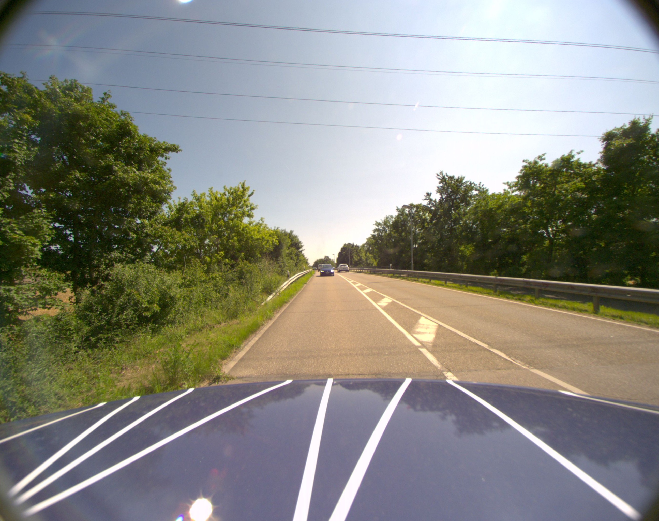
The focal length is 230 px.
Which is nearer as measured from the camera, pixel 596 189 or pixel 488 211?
pixel 596 189

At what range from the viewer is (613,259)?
979cm

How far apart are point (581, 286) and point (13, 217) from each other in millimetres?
23616

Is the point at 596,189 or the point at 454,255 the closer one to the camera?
the point at 596,189

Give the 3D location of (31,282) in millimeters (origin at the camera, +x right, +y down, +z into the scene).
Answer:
(-6643, 423, 5137)

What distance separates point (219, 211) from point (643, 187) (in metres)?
19.6

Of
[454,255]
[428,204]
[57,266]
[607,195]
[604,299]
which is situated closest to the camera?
[604,299]

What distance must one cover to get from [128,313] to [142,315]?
1.09 ft

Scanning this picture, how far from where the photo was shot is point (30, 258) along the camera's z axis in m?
4.60

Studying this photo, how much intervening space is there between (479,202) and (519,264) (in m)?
6.92

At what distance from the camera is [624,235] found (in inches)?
366

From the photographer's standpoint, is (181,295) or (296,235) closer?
(181,295)

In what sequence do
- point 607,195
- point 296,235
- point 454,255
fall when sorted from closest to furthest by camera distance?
point 607,195 → point 454,255 → point 296,235

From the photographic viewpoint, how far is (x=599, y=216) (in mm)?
11023

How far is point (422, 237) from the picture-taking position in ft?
101

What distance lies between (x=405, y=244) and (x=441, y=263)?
8.49 metres

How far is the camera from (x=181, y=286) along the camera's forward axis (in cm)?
904

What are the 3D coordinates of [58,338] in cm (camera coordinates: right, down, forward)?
(-488, 135, 415)

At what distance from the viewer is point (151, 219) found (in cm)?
921

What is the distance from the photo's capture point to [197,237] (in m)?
12.2

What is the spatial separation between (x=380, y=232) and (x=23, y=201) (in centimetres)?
3873

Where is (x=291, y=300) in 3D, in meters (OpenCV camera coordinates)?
(-1.71, 1.63, 10.17)

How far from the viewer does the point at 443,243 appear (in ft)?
77.0
